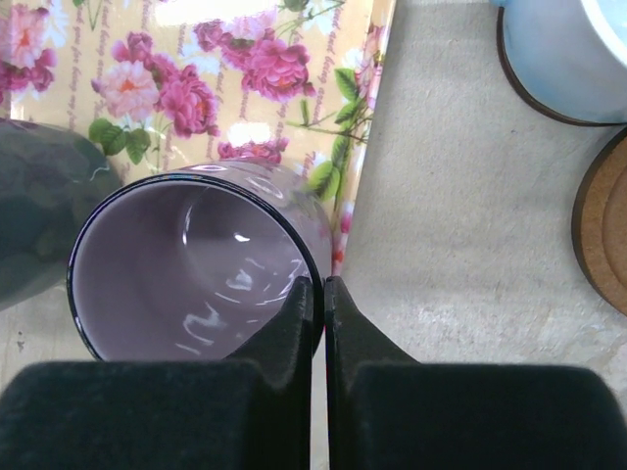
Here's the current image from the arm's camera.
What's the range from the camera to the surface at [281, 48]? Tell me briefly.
About 0.209 m.

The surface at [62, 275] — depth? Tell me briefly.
0.214 m, roughly.

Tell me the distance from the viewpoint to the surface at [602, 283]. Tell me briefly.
Maybe 0.192 m.

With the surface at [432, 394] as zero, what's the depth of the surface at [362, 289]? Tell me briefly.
Around 0.195 m deeper.

